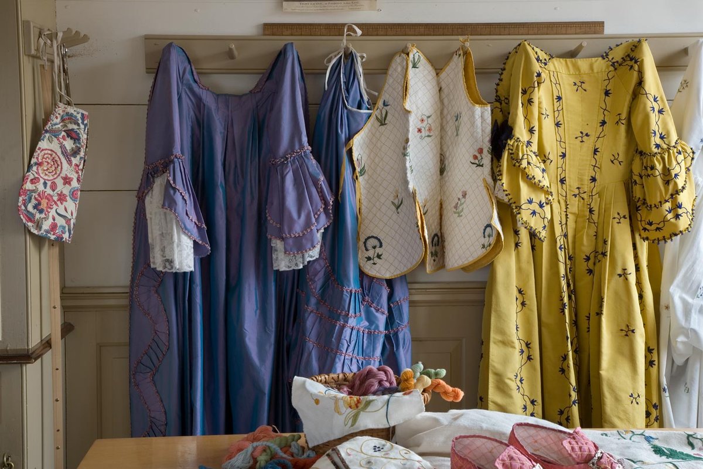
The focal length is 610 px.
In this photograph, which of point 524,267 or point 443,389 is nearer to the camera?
point 443,389

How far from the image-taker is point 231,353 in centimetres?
187

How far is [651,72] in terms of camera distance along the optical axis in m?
1.82

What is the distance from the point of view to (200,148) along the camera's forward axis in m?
1.86

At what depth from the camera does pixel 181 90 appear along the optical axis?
5.98 ft

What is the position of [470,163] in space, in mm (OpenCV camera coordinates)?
(359, -212, 1842)

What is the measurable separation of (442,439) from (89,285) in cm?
134

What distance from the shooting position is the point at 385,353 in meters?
1.91

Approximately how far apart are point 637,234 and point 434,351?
2.41ft

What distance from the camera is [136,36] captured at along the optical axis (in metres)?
1.92

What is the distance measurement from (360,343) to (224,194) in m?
0.61

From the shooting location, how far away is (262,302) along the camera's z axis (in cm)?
186

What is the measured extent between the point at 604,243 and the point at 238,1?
1.36 meters

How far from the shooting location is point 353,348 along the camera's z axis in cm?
181

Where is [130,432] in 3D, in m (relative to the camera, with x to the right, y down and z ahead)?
(-0.73, 0.65, 2.02)

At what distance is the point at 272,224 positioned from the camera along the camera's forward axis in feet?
5.78

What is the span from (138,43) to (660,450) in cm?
178

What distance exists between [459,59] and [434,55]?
0.10 m

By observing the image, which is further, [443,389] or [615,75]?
[615,75]

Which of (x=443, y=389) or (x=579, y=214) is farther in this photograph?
(x=579, y=214)

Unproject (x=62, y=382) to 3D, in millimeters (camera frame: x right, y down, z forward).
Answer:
(-935, 479, 1984)
